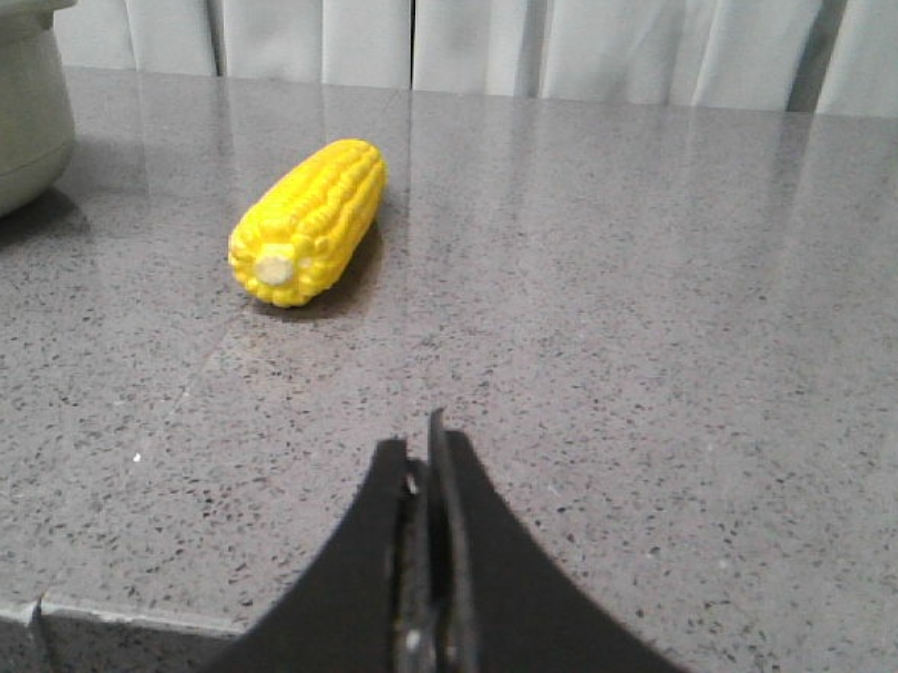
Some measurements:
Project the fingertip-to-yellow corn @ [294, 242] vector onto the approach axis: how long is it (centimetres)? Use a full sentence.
For the fingertips to be even with the yellow corn @ [294, 242], the arm must advance 20.2 cm.

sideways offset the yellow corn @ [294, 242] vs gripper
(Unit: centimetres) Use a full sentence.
The left/right gap between the gripper fingers and the yellow corn @ [294, 242] measures 5.3 cm left.

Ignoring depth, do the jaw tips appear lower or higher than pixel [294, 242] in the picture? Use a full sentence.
In the picture, the jaw tips appear lower than pixel [294, 242].

